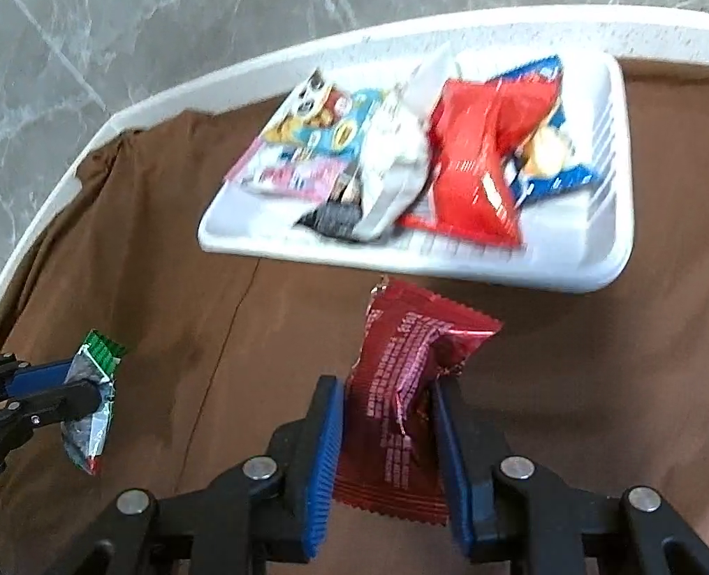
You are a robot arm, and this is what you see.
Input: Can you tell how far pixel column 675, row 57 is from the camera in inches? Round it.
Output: 8 inches
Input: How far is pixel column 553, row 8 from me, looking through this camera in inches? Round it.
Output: 9 inches
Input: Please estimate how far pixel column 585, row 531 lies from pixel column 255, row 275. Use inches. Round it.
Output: 10 inches
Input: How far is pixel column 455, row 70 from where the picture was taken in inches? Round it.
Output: 10 inches
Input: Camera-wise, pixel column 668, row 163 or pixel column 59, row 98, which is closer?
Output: Pixel column 668, row 163
